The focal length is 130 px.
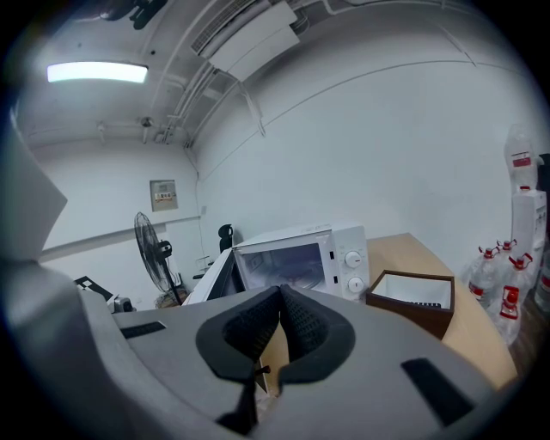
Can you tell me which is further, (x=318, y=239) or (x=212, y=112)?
(x=212, y=112)

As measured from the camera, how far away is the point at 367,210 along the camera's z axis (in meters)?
0.959

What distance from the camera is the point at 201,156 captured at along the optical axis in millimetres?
2293

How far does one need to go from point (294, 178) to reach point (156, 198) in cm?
243.3

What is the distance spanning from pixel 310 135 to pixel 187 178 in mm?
2517

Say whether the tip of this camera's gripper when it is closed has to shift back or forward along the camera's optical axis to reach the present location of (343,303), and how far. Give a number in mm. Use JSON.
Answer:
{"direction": "back", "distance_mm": 33}

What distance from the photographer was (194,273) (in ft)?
7.281

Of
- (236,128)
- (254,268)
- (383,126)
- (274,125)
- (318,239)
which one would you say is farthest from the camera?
(236,128)

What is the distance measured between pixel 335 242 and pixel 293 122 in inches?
55.49

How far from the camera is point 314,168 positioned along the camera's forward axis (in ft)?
3.825

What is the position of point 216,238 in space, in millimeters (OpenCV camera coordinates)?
(-1118, 317, 2300)

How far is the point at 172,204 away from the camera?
208.1cm

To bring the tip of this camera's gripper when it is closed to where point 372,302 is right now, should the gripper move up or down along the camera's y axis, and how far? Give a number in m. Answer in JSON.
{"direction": "down", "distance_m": 0.147}

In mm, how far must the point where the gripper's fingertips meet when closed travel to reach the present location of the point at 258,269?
581

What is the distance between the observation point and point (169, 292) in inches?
61.46

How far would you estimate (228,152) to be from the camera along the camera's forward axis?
1.808 m

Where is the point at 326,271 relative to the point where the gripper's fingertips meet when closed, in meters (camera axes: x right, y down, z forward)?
(0.161, 0.105, 0.273)

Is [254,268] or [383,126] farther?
[383,126]

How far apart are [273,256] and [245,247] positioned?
32.0 centimetres

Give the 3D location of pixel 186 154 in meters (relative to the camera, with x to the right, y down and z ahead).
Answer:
(-1.985, -1.472, 2.329)

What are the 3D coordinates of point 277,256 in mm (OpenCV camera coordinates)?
(1, 203, 739)

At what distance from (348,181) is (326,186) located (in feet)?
0.641

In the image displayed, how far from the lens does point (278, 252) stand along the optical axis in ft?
2.417

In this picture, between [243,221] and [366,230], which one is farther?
[243,221]

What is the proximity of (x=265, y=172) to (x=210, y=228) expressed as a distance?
5.369 ft

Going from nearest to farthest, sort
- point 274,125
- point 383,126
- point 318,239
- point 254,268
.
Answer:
point 318,239, point 254,268, point 383,126, point 274,125

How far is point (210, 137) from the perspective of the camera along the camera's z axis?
2058 millimetres
